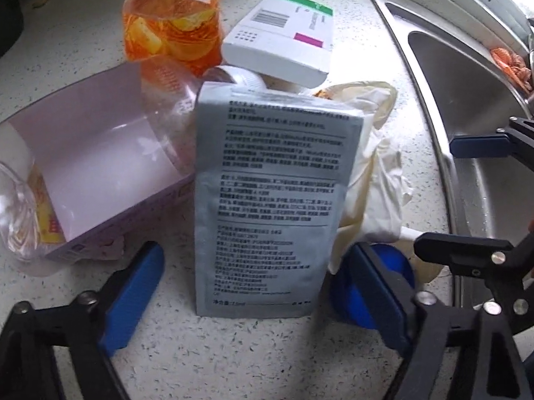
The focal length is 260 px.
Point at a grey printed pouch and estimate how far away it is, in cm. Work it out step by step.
Location: (272, 201)
Endpoints: (194, 199), (343, 206)
Apparent size = √((343 - 194)² + (206 - 199)²) = 149 px
True size ≈ 5.9 cm
Depth = focal length · true size / apparent size = 260 · 5.9 / 149 = 10.3 cm
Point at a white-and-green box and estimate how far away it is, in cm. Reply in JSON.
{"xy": [285, 43], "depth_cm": 12.6}
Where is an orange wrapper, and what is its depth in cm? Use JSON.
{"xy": [173, 22], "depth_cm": 10.8}
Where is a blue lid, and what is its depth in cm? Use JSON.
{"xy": [353, 305], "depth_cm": 10.5}
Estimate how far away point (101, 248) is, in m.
0.111
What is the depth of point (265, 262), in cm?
10.4
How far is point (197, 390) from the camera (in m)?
0.094
